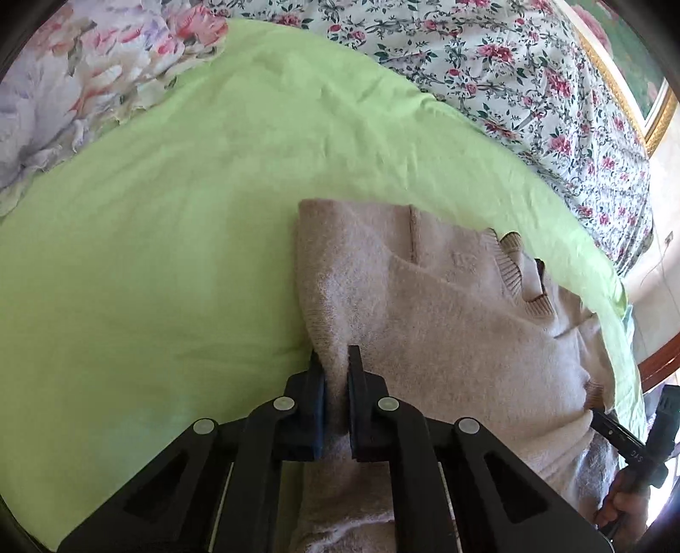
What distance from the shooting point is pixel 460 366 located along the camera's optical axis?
12.7 cm

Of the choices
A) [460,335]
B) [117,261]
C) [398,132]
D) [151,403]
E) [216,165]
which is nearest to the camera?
[151,403]

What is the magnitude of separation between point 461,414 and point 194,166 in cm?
22.8

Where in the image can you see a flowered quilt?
(510, 68)

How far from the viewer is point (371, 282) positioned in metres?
0.128

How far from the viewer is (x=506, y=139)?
276 mm

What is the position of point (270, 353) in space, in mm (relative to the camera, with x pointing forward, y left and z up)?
(114, 29, -30)

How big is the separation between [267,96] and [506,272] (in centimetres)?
27.3

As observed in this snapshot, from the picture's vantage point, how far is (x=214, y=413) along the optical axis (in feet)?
0.299

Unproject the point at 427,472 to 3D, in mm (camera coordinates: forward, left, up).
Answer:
(46, -21, -42)

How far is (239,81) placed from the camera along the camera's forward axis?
7.32 inches

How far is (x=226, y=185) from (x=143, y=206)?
0.188 ft

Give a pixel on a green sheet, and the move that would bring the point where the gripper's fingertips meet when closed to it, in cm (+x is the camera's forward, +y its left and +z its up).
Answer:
(170,238), offset (-0.9, 9.0, 6.1)

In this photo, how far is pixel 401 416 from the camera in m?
0.067

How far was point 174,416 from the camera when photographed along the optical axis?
0.273 feet

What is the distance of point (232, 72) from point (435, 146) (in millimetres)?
242

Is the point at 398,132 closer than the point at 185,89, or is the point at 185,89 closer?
the point at 185,89

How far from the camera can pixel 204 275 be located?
0.120m

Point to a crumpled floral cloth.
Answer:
(64,98)

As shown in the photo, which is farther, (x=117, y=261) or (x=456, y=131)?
(x=456, y=131)
